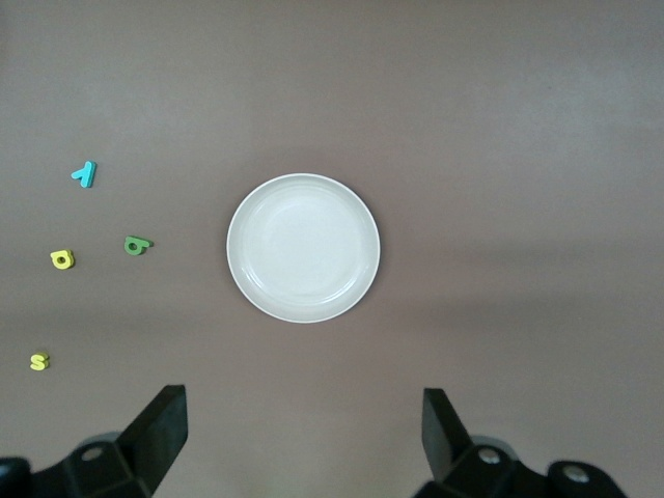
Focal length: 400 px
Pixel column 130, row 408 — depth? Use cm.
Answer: Approximately 60.0 cm.
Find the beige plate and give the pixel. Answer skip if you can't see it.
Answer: column 303, row 248
